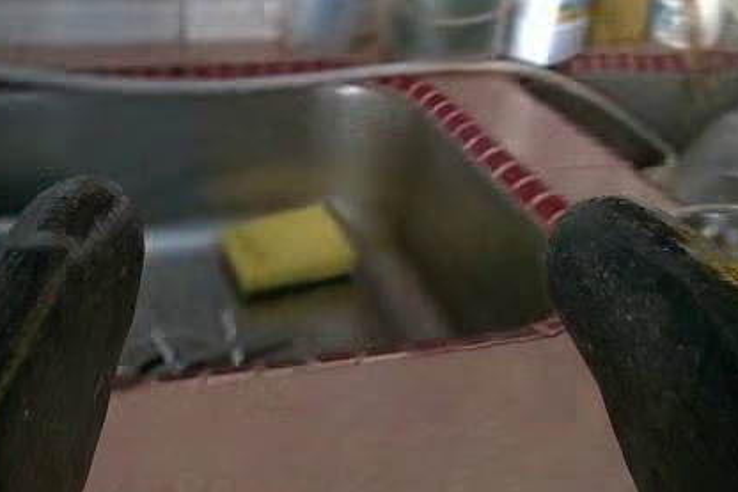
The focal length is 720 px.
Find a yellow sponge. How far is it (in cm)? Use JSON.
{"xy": [290, 247], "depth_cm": 57.5}
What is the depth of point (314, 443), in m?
0.23
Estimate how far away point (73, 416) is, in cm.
7.6
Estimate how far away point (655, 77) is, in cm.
64.9
